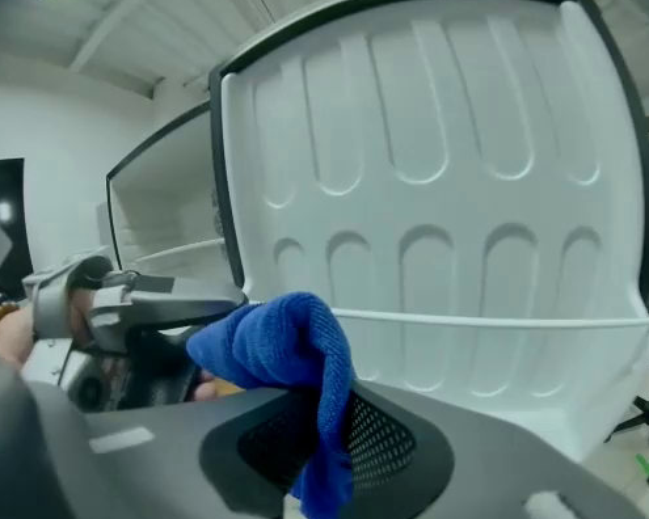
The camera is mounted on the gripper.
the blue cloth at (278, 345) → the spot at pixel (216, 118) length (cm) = 24.1
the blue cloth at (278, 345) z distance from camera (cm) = 7.3
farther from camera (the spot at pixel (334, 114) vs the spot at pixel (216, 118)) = spot at pixel (216, 118)
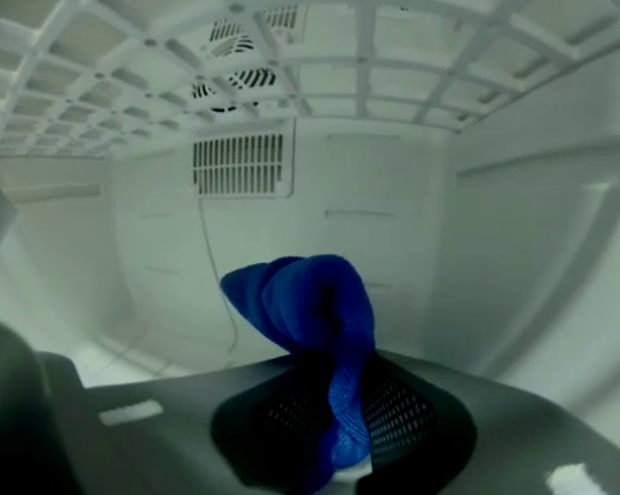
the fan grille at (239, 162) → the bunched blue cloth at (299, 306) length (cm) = 13.9
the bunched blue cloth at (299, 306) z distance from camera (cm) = 8.2
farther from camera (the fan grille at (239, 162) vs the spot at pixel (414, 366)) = fan grille at (239, 162)
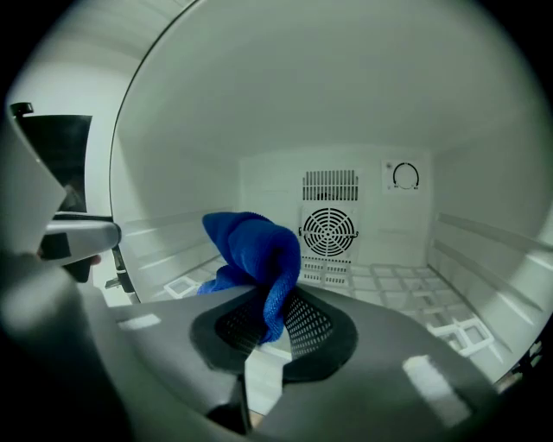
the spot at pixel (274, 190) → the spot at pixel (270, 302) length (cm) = 18.4
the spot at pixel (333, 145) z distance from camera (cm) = 17.7
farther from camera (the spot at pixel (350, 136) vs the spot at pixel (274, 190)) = spot at pixel (274, 190)
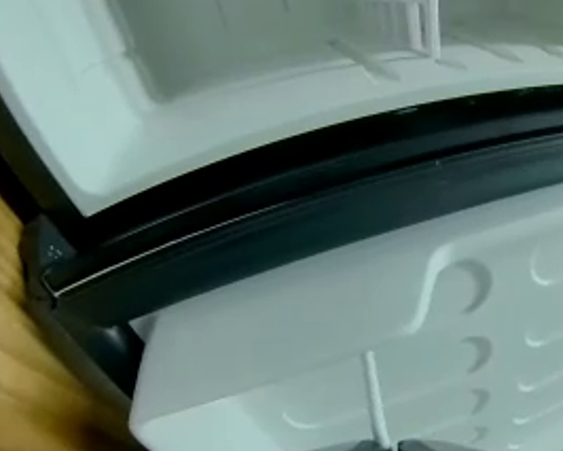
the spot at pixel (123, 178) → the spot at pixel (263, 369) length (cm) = 12.2
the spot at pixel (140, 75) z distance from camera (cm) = 26.9
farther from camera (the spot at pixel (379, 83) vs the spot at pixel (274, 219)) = spot at pixel (379, 83)
